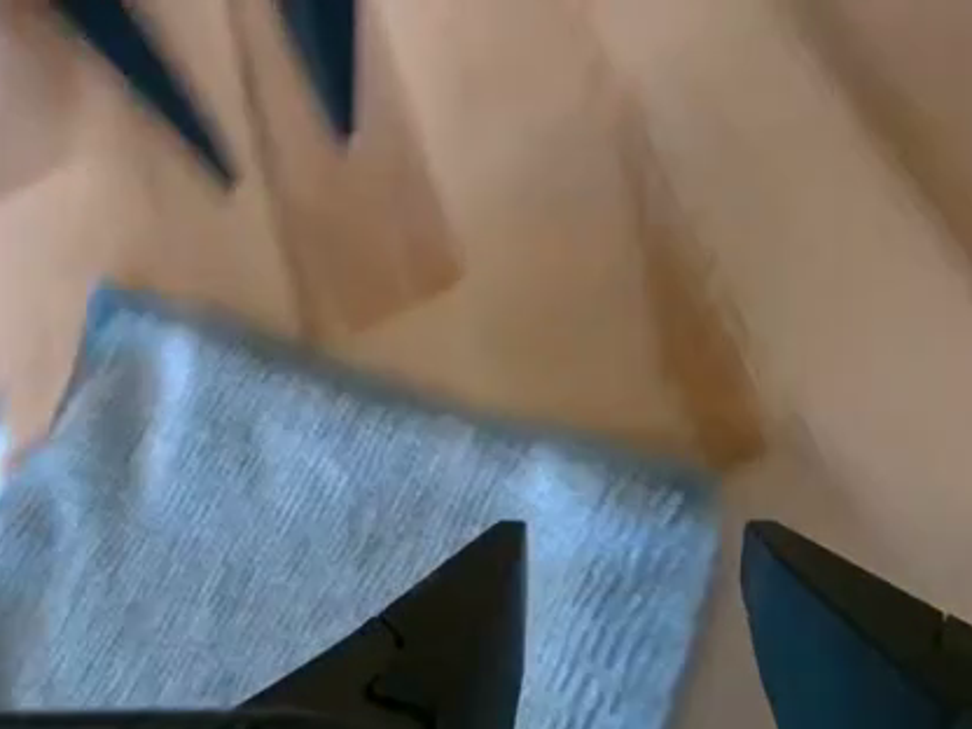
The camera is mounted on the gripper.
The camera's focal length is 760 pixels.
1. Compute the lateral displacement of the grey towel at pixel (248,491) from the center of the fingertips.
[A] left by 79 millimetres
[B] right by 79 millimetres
[A]
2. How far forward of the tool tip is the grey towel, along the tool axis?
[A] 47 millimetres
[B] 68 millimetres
[A]
